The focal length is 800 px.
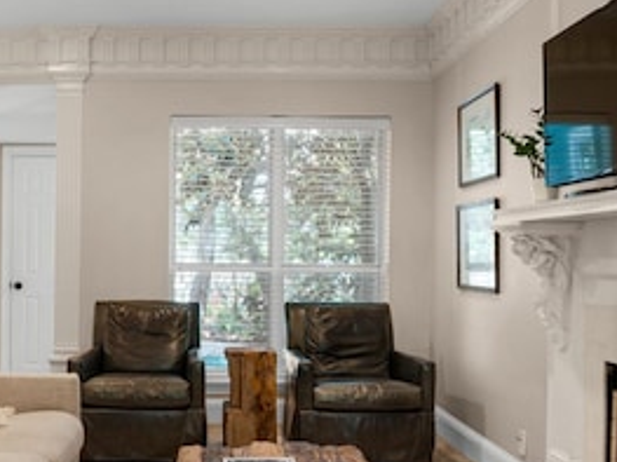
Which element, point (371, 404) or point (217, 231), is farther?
point (217, 231)

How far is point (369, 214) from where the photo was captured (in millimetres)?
5616

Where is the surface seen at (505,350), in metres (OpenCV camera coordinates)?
(1.00, 0.62, 4.25)

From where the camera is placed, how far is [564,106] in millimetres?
3106

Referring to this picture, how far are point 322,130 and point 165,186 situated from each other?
3.77 feet

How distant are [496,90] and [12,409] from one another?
9.49 ft

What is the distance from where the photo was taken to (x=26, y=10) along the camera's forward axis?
4.89 metres

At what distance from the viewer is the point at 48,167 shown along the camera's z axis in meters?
7.08

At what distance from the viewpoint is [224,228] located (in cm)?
547

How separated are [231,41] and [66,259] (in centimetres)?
186

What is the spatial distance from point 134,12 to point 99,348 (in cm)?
213

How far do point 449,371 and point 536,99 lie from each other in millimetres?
2000

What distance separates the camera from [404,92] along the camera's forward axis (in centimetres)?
559

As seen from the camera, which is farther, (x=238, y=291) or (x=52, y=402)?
(x=238, y=291)

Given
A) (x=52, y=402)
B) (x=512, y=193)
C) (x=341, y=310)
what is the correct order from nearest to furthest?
(x=52, y=402) → (x=512, y=193) → (x=341, y=310)

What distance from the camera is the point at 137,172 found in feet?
17.6

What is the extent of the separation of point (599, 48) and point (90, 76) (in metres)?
3.52

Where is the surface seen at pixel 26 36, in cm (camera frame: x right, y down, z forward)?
(-194, -134, 532)

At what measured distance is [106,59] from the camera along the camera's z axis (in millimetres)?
5340

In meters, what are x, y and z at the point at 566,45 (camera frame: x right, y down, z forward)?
(0.93, -0.67, 3.09)

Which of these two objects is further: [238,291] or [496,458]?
[238,291]

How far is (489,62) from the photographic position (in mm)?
4534

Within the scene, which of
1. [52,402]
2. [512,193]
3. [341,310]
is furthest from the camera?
[341,310]
